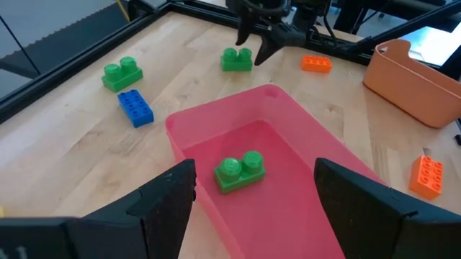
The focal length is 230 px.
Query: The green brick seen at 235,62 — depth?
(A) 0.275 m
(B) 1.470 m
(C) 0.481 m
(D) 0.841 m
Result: (C) 0.481 m
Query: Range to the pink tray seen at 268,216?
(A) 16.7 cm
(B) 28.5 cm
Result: (B) 28.5 cm
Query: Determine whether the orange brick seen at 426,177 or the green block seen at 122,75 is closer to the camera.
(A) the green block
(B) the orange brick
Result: (B) the orange brick
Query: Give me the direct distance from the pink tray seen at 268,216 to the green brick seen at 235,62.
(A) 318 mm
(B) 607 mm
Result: (A) 318 mm
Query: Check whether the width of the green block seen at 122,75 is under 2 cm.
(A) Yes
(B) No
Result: (B) No
